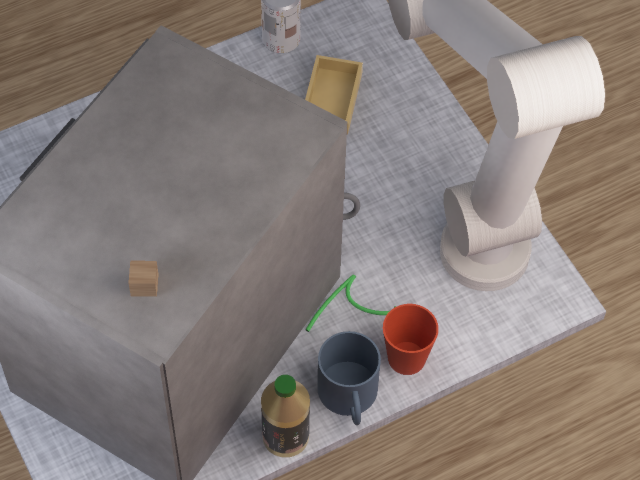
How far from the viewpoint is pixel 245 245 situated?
212.0 cm

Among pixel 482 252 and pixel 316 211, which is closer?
pixel 316 211

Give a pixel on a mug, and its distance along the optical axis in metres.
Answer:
(348, 374), 2.475 metres

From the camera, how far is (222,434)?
2.41 metres

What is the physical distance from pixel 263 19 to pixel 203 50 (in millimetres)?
476

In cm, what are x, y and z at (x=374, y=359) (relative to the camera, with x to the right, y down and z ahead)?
(8.1, 17.8, 242.7)

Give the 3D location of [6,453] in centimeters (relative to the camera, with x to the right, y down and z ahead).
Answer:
(-65.4, 44.5, 339.8)

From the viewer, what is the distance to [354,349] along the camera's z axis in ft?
8.04

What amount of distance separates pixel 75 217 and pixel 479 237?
63.6 centimetres

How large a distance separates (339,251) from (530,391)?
1.12 m

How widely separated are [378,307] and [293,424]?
0.30m

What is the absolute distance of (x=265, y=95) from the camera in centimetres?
224.7

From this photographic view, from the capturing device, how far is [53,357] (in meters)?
2.23

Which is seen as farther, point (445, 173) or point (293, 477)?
point (293, 477)

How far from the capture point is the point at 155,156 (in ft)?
7.19

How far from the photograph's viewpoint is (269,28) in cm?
274.7

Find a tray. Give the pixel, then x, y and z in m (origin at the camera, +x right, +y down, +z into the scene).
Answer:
[335, 86], at (0.026, -0.260, 2.761)

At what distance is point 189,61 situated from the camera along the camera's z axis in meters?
2.28

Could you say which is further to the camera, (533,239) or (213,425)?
(533,239)
